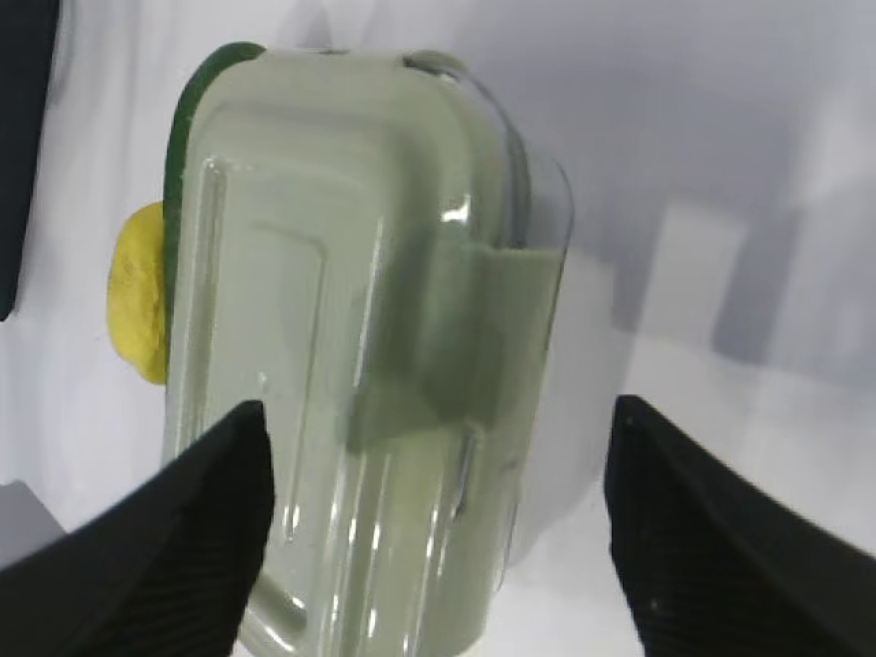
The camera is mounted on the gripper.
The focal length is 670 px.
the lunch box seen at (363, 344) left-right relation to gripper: left
